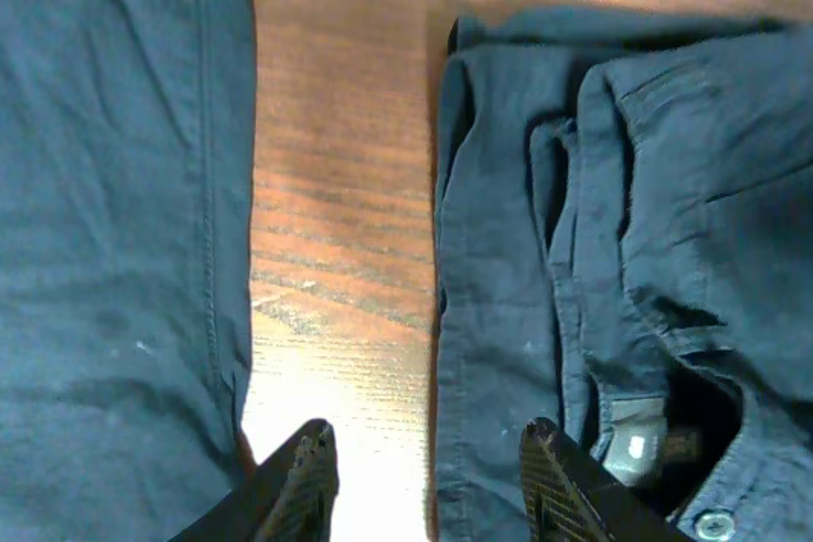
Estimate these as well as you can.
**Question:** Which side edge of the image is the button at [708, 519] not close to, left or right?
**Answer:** left

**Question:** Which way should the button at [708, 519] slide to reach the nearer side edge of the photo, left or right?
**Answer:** right

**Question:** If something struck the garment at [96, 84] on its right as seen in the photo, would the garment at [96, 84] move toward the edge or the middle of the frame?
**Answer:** the edge

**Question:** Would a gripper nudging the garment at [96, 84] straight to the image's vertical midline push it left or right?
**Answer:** right

